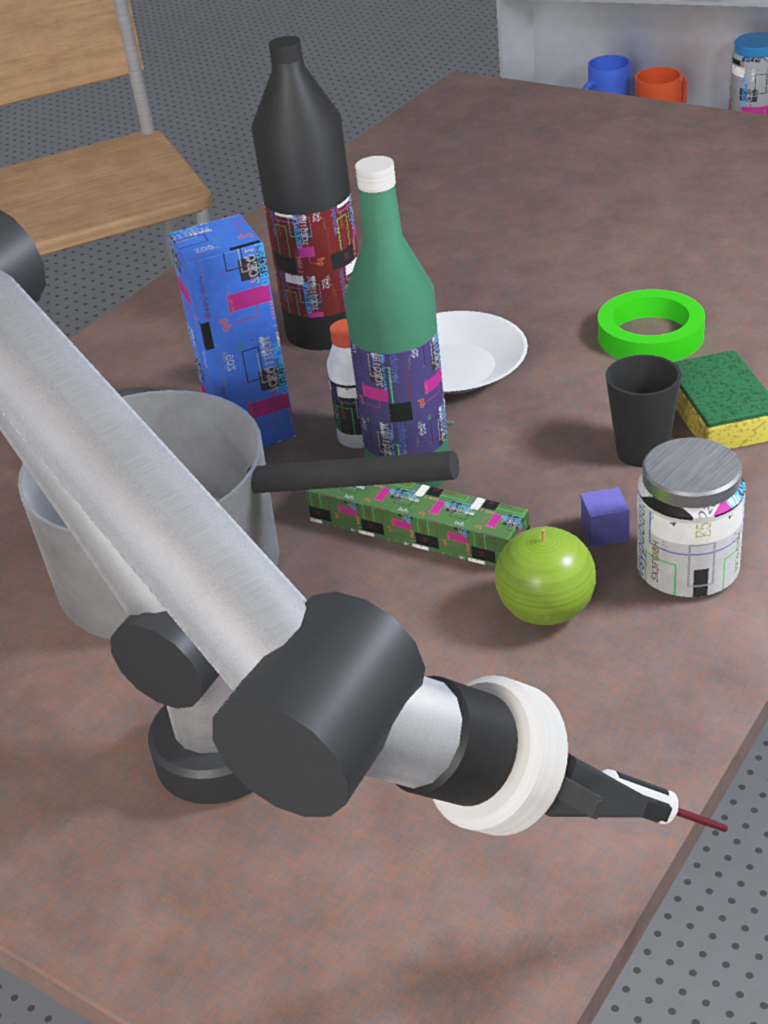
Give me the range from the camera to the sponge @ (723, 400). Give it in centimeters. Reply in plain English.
126.2cm.
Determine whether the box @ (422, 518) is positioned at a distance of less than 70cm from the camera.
No.
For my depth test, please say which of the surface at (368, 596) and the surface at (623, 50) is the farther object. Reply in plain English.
The surface at (623, 50) lies farther out.
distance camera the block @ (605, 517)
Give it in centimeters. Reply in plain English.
Roughly 115.8cm.
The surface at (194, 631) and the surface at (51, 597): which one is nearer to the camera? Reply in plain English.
The surface at (194, 631) sits closer.
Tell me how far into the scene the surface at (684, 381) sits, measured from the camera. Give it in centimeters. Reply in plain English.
It's 129.2cm away.
